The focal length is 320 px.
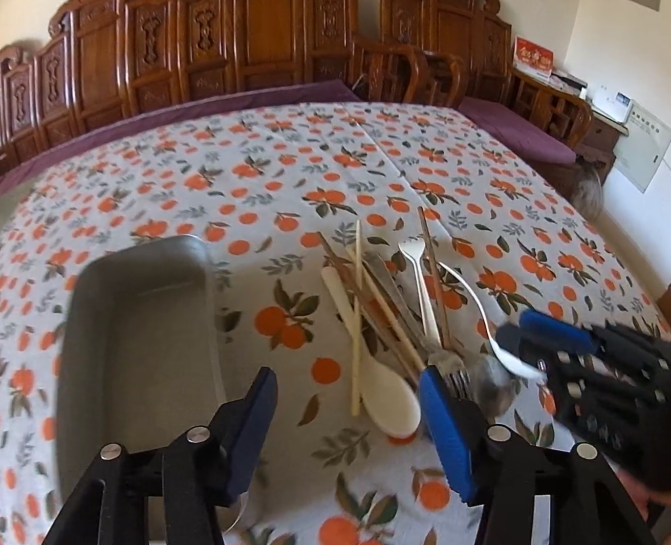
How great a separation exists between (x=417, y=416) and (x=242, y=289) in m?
0.174

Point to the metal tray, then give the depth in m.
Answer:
[145, 333], 0.225 m

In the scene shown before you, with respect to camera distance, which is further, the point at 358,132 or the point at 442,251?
the point at 358,132

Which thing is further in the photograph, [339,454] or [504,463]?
[339,454]

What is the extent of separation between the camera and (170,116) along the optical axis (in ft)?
2.905

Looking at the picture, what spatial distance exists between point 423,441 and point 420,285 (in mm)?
131

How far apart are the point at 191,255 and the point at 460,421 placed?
0.755 ft

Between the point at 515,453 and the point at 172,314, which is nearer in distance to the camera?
the point at 515,453

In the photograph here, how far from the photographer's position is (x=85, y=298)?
0.199 metres

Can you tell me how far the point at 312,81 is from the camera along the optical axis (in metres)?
1.103

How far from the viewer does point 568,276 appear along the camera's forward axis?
30.1 centimetres

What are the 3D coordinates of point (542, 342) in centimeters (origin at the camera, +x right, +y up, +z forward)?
(11.8, -3.8, 14.9)

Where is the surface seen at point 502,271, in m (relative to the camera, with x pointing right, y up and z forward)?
(0.173, 0.003, 0.296)

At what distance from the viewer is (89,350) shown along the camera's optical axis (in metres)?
0.187

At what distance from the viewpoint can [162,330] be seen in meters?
0.228

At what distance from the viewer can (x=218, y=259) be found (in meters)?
0.286

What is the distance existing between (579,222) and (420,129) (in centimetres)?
33.3

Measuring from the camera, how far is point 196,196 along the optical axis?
0.357 metres
